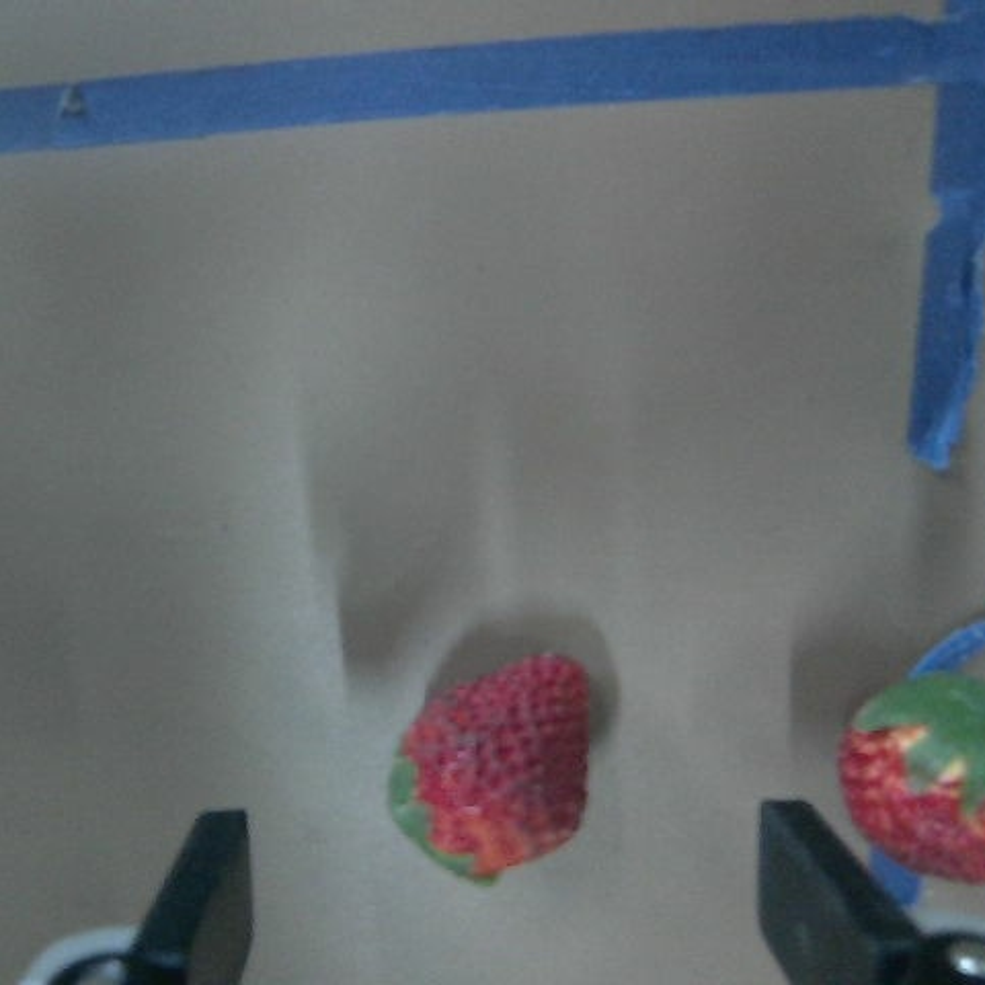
Work out how far the gripper fingertips are from the red strawberry located at [491, 768]. Estimated at 21mm.
